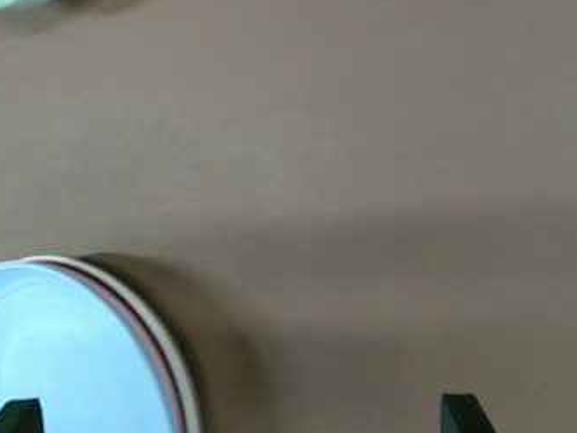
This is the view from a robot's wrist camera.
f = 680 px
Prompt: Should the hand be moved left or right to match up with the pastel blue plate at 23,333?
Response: left

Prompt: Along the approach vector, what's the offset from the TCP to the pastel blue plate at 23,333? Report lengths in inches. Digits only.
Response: 9

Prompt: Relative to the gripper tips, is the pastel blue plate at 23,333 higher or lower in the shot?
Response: higher

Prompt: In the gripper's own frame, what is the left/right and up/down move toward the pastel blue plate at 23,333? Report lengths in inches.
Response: left by 6 and down by 3

